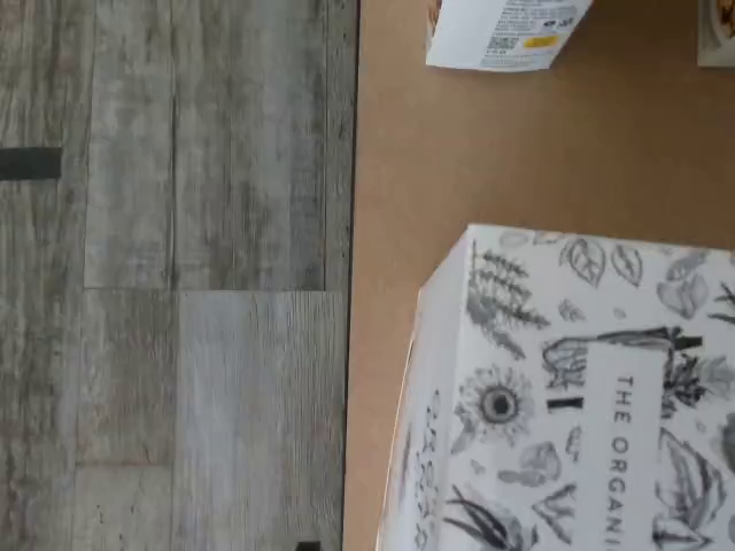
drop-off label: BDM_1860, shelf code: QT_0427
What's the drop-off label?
BDM_1860

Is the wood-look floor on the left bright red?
No, it's grey.

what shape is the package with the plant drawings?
It's a rectangular box.

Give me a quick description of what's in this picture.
A view down onto a brown surface holding a few printed packages, with grey wood-look flooring along the left side.

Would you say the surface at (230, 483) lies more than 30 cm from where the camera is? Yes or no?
Yes

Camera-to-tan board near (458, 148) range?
Around 32.4 cm

